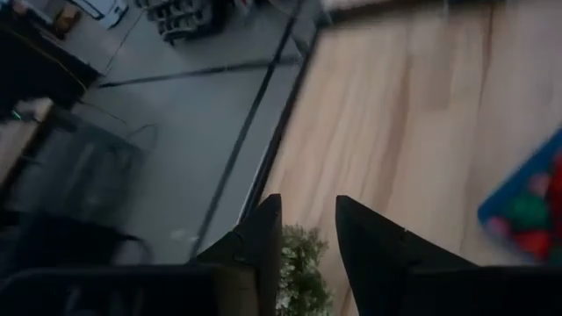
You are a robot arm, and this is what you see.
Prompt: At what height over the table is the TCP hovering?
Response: 0.397 m

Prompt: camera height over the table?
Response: 0.492 m

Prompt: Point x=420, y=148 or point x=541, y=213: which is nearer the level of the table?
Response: Point x=420, y=148

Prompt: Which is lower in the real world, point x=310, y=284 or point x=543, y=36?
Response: Point x=543, y=36

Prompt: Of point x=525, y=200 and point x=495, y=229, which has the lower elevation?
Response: Point x=495, y=229

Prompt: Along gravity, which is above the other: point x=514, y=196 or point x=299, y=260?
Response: Point x=299, y=260

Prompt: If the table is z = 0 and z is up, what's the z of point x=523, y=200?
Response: 0.038 m

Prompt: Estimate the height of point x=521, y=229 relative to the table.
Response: 0.032 m

